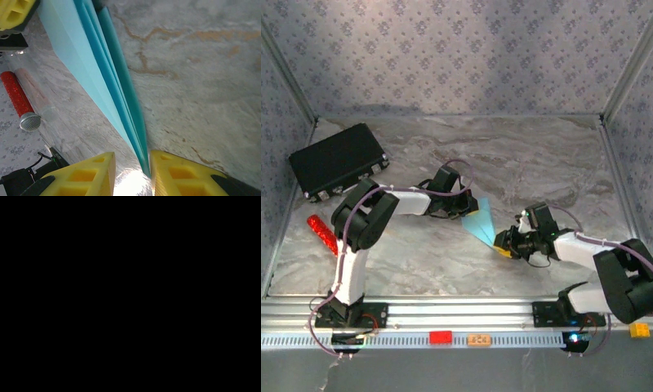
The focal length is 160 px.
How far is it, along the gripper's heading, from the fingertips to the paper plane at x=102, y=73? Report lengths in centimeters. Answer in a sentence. Counting only the direction the gripper points, the paper plane at x=102, y=73 is ahead of the jaw tips by 2.4 cm.
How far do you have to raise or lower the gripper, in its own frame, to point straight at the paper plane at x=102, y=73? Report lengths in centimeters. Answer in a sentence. Looking through the wrist camera, the vertical separation between the gripper's forward line and the paper plane at x=102, y=73 is 4.4 cm up.
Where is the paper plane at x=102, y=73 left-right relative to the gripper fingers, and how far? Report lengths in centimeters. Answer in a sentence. Seen from the wrist camera, the paper plane at x=102, y=73 is offset from the fingertips by 1.8 cm to the left.
